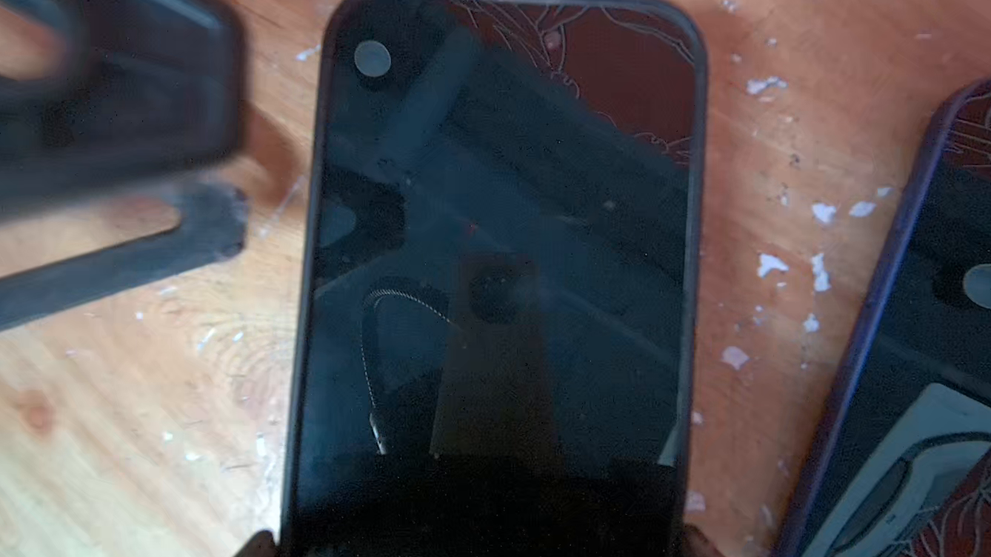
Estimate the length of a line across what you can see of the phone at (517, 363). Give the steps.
Actual span: about 7.4 cm
Edges: (298, 351), (690, 373)
Apparent span = sqrt((690 - 298)^2 + (373 - 351)^2) = 393 px
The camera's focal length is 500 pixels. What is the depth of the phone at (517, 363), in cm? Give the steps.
Distance = focal length * actual span / apparent span = 500 * 7.4 / 393 = 9.4 cm
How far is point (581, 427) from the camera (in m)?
0.093
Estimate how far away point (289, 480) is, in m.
0.092
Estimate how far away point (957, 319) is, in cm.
10.9
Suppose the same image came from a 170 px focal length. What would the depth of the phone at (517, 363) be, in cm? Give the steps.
Distance = focal length * actual span / apparent span = 170 * 7.4 / 393 = 3.2 cm
